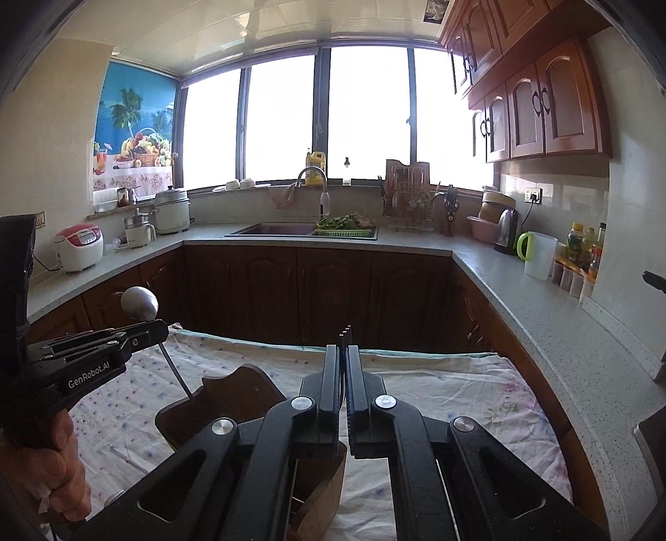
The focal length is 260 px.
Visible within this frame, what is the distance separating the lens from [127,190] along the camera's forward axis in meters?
1.220

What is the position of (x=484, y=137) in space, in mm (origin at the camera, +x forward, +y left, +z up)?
(1101, -826, 842)

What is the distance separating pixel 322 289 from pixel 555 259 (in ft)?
3.369

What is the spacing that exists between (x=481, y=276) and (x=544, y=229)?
2.319ft

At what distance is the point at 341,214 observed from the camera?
157.6 cm

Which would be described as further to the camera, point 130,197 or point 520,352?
point 130,197

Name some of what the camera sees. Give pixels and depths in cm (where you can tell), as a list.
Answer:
- grey counter [520,300]: 56.4 cm
- spoon [140,303]: 16.1 cm
- metal fork [346,332]
- holder [233,400]: 17.8 cm
- sink [291,229]

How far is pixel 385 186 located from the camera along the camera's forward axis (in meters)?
1.372

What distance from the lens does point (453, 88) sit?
1.179 meters

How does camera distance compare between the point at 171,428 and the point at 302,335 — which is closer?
the point at 171,428

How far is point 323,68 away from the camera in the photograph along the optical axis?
140.6 cm

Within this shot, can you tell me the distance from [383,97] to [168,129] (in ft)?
5.951

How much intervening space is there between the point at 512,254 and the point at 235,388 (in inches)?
50.48

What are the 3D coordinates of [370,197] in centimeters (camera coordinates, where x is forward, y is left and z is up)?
(152.6, -19.7, 54.6)

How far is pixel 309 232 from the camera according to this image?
148.9cm

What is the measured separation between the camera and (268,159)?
69.21 inches

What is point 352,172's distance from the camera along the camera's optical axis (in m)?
1.662

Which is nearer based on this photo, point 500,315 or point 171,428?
point 171,428
